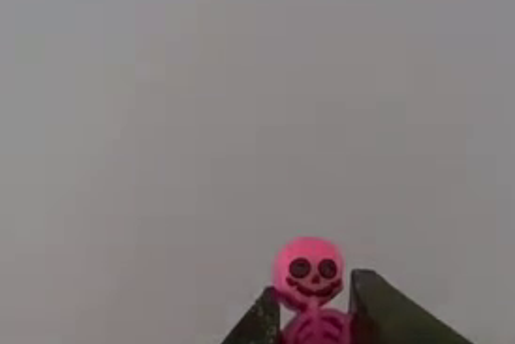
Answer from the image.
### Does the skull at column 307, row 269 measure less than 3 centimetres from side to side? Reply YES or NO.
YES

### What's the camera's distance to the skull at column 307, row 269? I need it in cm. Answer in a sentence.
The skull at column 307, row 269 appears at a camera distance of 10.5 centimetres.

